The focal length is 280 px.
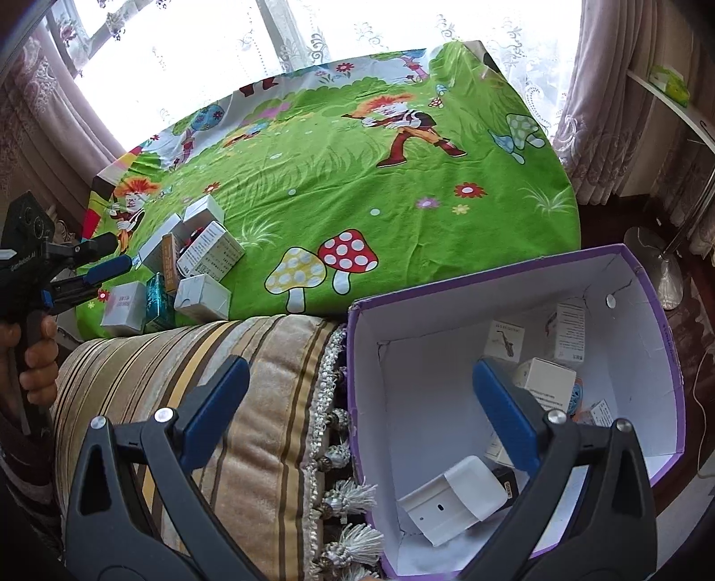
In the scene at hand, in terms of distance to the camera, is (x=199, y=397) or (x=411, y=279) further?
(x=411, y=279)

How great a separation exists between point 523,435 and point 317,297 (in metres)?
0.21

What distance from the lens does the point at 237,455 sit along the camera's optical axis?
0.386 feet

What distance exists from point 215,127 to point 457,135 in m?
0.60

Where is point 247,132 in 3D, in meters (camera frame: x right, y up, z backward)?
(-0.256, 0.324, -0.514)

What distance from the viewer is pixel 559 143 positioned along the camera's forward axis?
2.353ft

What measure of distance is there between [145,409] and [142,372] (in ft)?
0.14

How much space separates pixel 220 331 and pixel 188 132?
659mm

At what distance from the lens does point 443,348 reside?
293 mm

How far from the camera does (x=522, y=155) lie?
0.28m

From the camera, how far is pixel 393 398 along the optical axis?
0.916 feet

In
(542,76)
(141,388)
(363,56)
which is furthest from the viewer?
(542,76)

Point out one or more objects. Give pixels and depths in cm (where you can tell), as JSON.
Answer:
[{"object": "purple box", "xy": [662, 322]}, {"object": "striped cushion", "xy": [261, 417], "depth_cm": 14.1}]

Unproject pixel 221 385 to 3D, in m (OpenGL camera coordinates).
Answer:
(-0.049, -0.038, -0.082)

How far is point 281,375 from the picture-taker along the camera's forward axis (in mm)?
172

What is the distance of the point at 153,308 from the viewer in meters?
0.25

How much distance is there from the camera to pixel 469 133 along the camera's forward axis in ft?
1.07

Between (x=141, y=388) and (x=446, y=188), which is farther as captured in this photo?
(x=446, y=188)
